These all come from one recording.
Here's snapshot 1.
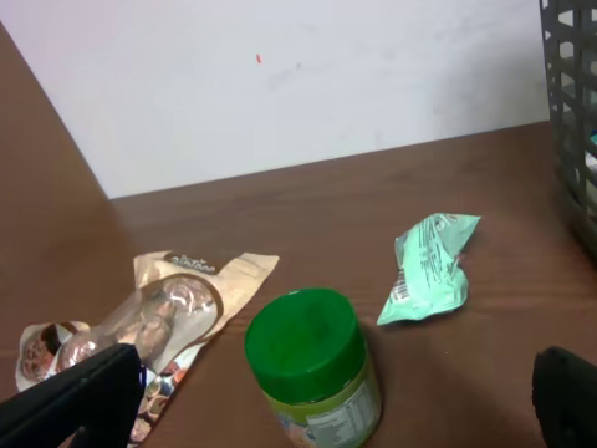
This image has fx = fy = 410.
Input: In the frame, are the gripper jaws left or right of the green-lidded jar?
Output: right
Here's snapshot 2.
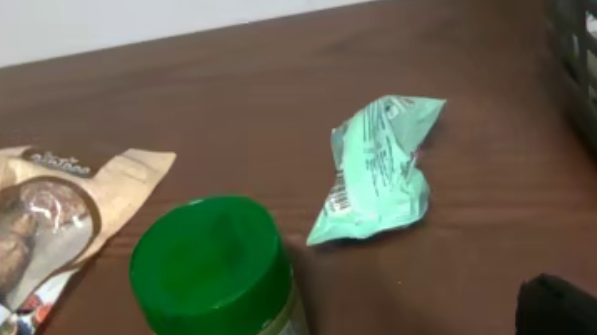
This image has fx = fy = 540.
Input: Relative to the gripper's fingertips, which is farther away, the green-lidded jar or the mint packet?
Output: mint packet
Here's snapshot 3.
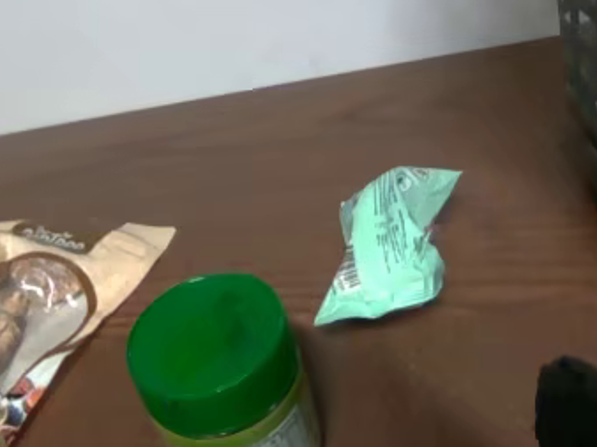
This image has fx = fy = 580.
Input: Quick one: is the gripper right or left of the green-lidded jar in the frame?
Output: right
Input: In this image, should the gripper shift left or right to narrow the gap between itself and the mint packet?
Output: right
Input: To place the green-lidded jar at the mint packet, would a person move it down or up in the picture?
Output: up
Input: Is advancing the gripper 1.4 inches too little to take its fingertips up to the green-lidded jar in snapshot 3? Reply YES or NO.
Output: YES
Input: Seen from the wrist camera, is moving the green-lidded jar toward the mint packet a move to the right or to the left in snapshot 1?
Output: right
